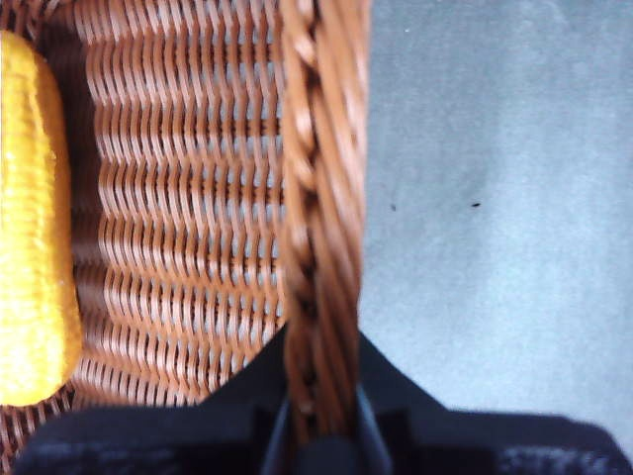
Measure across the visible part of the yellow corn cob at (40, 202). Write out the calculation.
True span ~ 14.6 cm
Edges: (40, 58), (40, 401)
Apparent span = 401 - 58 = 343 px
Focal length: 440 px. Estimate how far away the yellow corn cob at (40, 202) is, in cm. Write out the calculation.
Distance from the camera = focal length * true span / apparent span = 440 * 14.6 / 343 = 18.7 cm
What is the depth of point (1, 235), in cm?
18.2
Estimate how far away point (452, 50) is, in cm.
28.5
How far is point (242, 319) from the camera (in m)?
0.176
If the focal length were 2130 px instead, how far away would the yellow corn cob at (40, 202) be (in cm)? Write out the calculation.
Distance from the camera = focal length * true span / apparent span = 2130 * 14.6 / 343 = 90.7 cm
